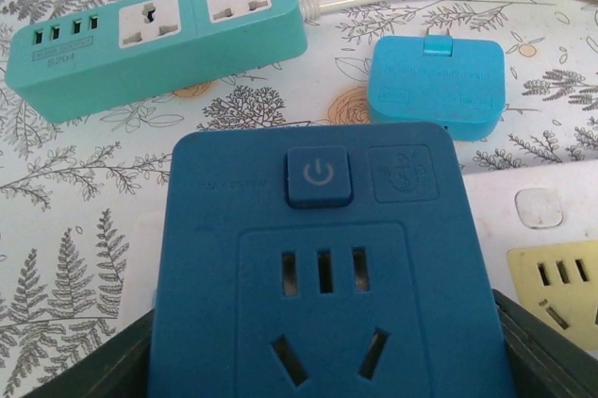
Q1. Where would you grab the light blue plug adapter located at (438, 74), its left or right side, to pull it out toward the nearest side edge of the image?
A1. Right.

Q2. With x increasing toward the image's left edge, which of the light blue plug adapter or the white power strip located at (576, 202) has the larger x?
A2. The light blue plug adapter.

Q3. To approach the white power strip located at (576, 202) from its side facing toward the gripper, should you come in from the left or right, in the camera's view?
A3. Left.

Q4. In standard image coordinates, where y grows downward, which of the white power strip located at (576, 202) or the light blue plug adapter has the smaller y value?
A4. The light blue plug adapter.

